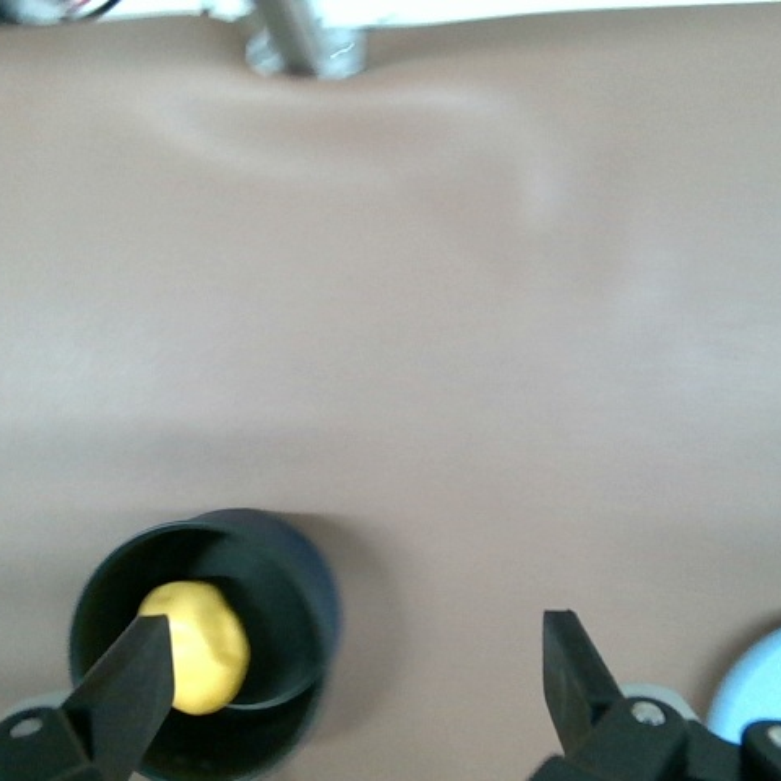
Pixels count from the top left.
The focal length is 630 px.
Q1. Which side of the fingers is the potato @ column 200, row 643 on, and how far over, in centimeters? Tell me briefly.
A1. 12.6 cm left, roughly.

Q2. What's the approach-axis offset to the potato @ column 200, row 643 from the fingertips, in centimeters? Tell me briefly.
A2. 26.0 cm forward.

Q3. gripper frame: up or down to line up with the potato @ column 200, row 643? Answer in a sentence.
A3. Go down.

